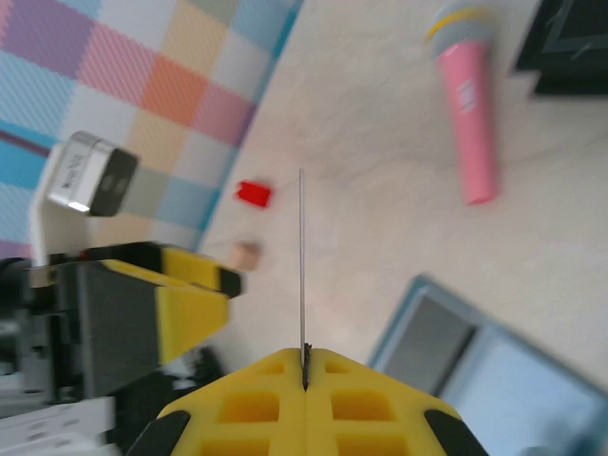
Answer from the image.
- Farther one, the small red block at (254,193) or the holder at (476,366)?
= small red block
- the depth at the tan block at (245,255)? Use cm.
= 51.0
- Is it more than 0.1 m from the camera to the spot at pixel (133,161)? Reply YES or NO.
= YES
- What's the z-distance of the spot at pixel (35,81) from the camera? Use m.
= 0.502
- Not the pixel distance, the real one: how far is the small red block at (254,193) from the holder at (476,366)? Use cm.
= 36.0
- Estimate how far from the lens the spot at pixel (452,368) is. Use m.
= 0.282
